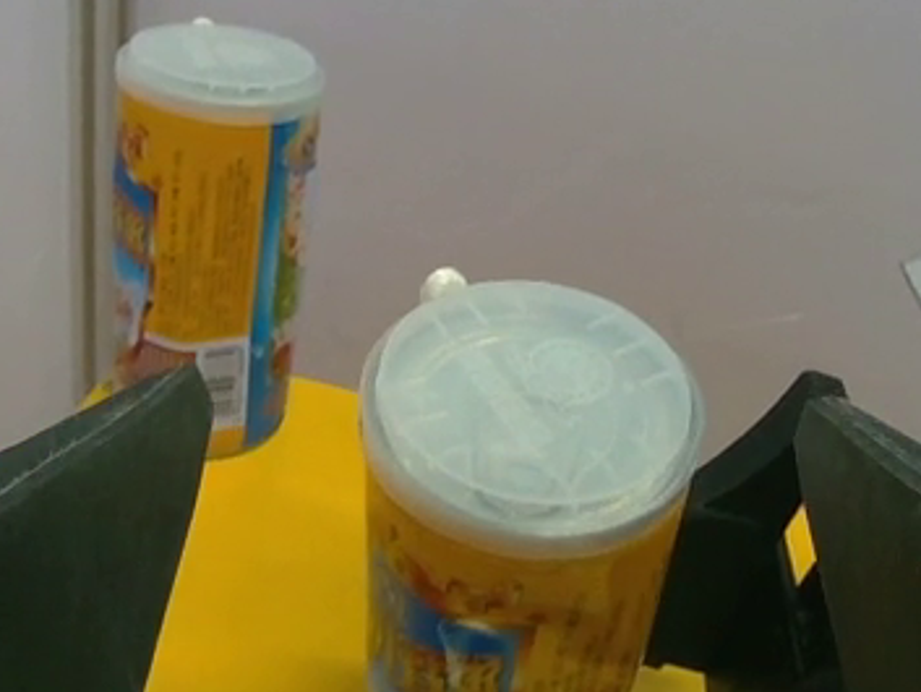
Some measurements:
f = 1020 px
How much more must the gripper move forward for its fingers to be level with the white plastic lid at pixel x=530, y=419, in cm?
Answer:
Approximately 1.9 centimetres.
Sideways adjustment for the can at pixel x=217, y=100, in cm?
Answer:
Best guess: 9.0 centimetres to the left.
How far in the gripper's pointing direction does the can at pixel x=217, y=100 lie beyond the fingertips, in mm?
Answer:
I'd say 157 millimetres.
